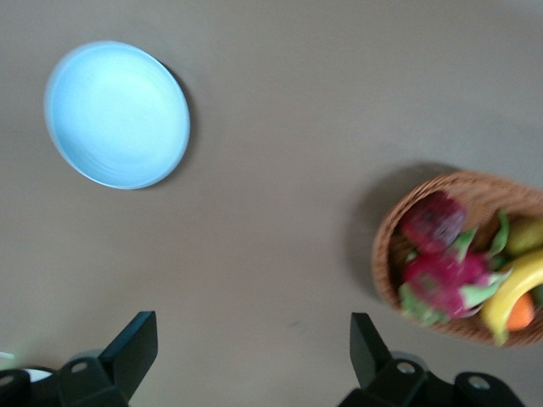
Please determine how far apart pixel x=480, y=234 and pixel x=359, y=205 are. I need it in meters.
about 0.196 m

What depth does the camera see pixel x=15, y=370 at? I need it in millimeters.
about 101 mm

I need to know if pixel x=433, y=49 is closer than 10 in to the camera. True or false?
false

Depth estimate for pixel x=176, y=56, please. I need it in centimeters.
about 46.1 cm

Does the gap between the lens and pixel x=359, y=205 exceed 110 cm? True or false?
false

